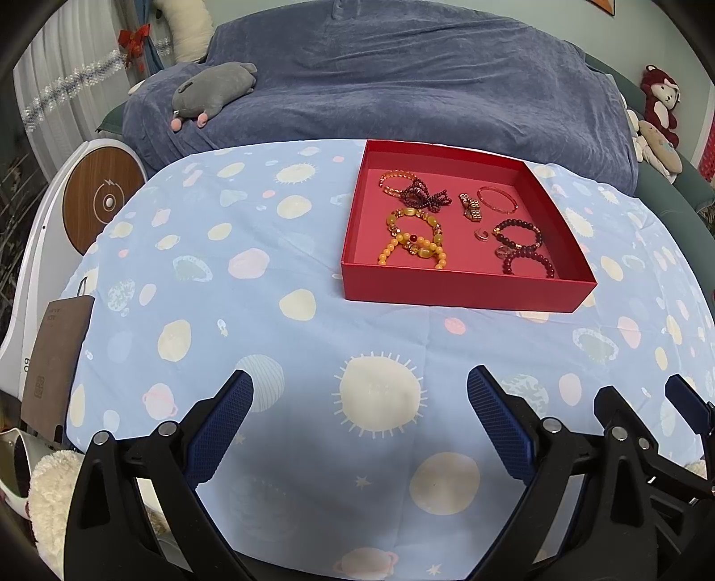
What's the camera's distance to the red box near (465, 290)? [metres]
0.213 m

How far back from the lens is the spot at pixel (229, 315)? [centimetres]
23.6 cm

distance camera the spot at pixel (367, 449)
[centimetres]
16.9 cm

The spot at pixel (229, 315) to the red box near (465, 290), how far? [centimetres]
21.1 cm

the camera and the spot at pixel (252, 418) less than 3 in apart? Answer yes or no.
no

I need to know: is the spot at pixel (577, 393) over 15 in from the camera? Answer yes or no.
no

